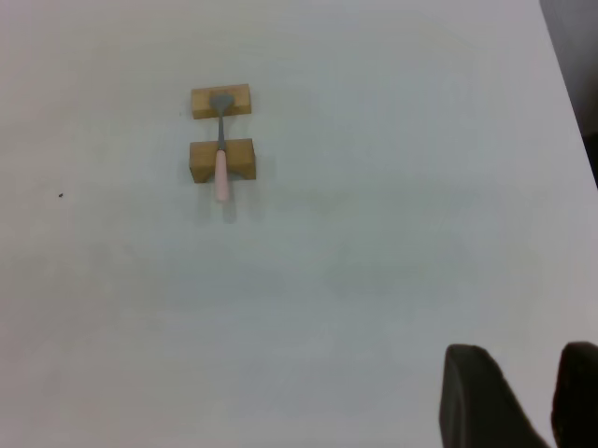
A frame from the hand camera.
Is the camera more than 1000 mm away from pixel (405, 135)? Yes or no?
No

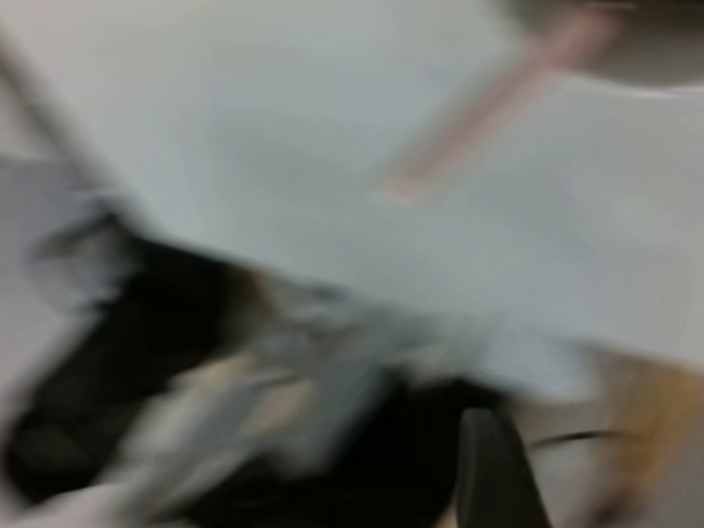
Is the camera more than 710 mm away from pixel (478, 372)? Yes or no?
No

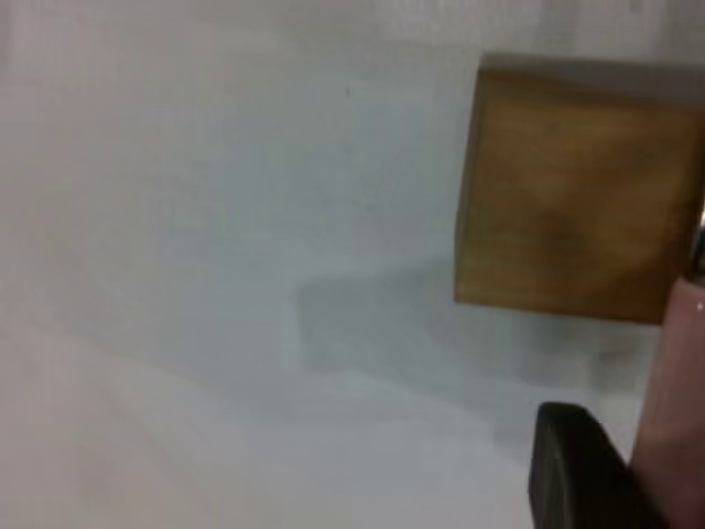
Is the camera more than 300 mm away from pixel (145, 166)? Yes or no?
No

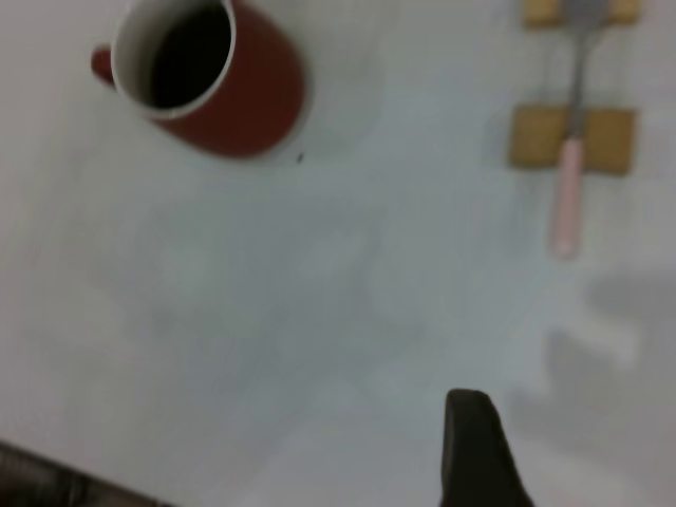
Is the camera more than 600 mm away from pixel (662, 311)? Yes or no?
No

